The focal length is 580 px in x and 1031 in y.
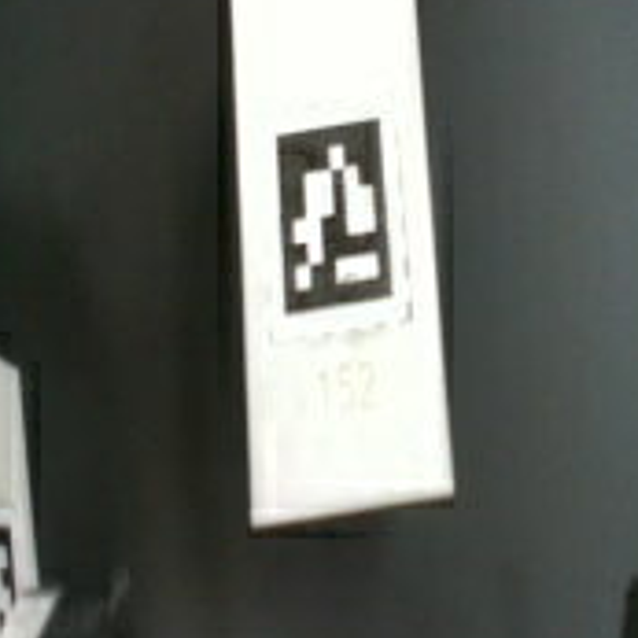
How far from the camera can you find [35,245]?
0.145 metres

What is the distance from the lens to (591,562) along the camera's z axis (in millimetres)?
129

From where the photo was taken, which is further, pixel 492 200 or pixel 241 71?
pixel 492 200

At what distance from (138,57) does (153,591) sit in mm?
75

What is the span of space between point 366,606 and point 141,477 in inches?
2.14

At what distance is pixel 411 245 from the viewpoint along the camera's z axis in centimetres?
10.6

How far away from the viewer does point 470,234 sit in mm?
141

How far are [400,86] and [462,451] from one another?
0.052 meters

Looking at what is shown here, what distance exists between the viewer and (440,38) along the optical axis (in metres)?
0.148

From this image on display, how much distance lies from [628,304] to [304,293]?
0.271 feet

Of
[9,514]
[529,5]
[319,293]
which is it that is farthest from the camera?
[529,5]

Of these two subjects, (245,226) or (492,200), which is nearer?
(245,226)

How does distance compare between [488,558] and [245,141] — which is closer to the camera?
[245,141]

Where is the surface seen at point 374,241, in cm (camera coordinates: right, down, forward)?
(1.0, -0.8, 10.6)

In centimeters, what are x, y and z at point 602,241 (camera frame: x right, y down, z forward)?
(6.9, -1.1, 13.9)

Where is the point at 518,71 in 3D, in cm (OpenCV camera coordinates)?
(5.0, -3.5, 14.6)

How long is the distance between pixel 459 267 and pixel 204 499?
0.222 ft

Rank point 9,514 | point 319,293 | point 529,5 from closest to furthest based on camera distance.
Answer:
point 319,293, point 9,514, point 529,5

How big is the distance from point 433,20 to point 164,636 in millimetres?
106

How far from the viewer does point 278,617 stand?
0.429 ft

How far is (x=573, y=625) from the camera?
0.128m

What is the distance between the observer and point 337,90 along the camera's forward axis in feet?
0.361

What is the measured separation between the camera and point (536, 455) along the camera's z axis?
0.436ft
